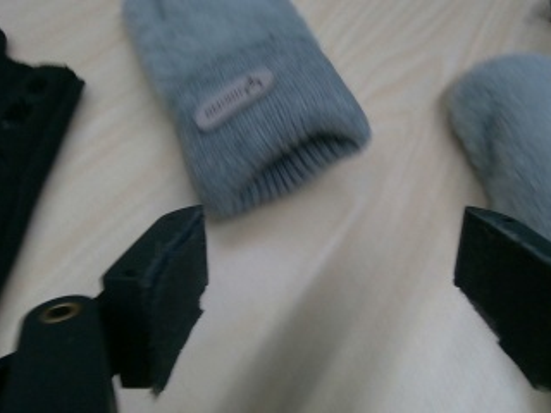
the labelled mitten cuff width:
2.9 inches.
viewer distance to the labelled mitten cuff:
5.9 inches.
